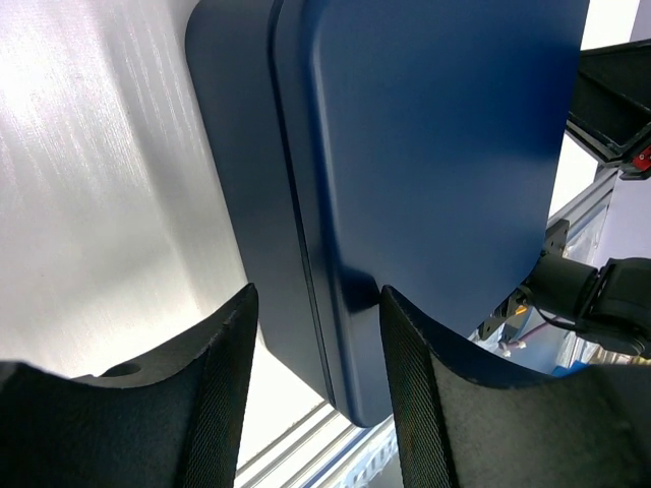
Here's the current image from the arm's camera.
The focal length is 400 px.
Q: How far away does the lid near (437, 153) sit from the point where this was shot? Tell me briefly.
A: Depth: 143 mm.
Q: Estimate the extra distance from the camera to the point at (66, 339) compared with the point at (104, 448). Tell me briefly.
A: Roughly 93 mm.
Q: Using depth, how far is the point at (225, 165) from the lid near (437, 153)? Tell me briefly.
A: I get 79 mm.
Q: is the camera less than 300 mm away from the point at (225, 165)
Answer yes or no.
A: Yes.
